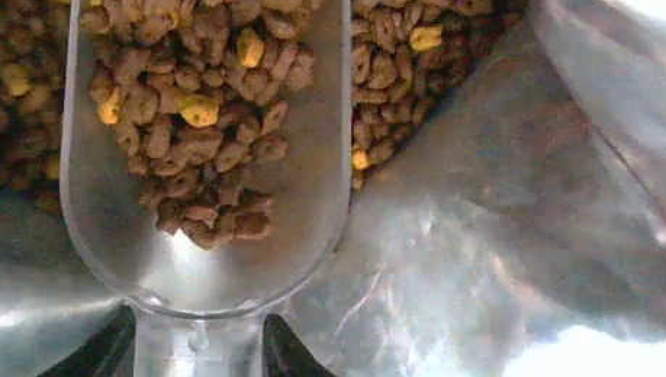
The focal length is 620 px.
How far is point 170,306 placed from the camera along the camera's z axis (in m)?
0.126

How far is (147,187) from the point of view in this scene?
131mm

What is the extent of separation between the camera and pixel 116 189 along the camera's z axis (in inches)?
5.03

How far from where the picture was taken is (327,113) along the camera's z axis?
13.7 centimetres

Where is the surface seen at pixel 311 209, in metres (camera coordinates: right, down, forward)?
(-0.005, 0.005, 0.136)

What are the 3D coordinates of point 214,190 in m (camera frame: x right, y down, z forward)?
(-0.026, 0.000, 0.134)

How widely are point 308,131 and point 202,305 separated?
0.044 meters

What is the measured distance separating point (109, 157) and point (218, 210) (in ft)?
0.085

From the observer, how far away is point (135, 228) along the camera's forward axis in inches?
5.05

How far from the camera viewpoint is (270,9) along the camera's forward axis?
0.432 feet

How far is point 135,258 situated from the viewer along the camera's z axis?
12.6cm

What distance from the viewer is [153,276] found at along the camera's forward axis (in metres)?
0.126

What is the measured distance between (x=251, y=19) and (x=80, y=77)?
0.038 metres

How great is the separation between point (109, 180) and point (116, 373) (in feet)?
0.158

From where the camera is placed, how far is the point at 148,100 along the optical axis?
4.90 inches

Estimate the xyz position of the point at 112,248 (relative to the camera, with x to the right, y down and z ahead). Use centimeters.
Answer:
(-4.6, 1.2, 12.4)

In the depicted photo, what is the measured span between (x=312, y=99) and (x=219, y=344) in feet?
0.183
